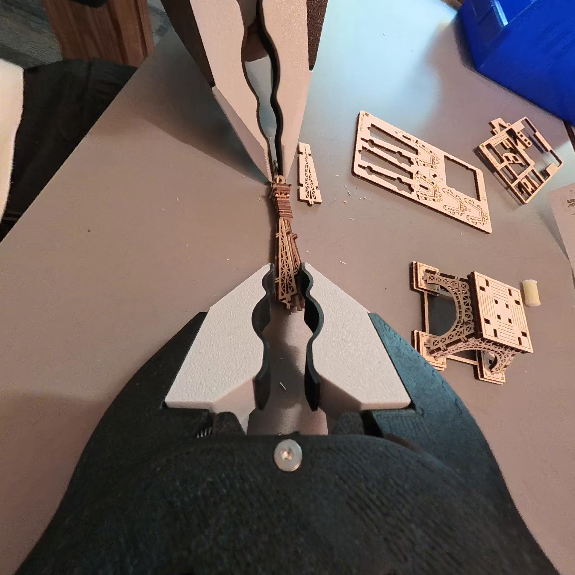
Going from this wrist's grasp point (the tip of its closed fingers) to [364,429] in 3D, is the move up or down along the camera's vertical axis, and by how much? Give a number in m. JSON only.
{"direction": "down", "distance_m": 0.051}

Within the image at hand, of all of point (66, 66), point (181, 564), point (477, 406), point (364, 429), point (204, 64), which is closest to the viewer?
point (181, 564)

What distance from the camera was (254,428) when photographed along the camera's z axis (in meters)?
0.13

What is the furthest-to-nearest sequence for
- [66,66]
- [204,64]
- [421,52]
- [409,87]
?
[421,52] → [409,87] → [66,66] → [204,64]

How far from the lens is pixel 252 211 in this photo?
6.84 inches

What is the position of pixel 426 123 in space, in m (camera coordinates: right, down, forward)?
(0.164, -0.193, 0.285)

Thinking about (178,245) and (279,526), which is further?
(178,245)

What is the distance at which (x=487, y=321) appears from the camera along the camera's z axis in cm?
15.7

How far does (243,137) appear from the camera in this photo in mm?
161

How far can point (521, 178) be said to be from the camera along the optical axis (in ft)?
1.00

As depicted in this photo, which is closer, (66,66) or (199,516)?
(199,516)

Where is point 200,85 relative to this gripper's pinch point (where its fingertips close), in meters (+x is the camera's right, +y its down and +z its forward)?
(-0.071, -0.149, 0.043)

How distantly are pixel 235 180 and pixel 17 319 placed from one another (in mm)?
144

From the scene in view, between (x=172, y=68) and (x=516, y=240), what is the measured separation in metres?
0.37

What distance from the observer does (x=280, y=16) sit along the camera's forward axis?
0.13m

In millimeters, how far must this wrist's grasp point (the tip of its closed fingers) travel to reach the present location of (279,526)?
125

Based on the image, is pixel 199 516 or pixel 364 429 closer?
pixel 199 516

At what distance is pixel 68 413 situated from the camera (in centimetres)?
10.9

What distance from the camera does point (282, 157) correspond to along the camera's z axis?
170mm

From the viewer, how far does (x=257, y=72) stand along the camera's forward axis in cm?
22.3

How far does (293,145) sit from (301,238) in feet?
0.21

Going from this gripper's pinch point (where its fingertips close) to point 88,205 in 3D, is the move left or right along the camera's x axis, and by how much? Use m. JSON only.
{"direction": "left", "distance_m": 0.116}

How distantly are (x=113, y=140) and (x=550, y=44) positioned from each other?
57.1 centimetres

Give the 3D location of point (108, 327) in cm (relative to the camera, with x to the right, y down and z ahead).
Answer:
(-9.2, 2.1, 12.5)

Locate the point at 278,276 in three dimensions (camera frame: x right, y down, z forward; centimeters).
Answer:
(-0.6, -0.7, 15.6)

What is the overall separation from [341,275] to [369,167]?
119 millimetres

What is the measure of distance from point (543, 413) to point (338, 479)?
259 mm
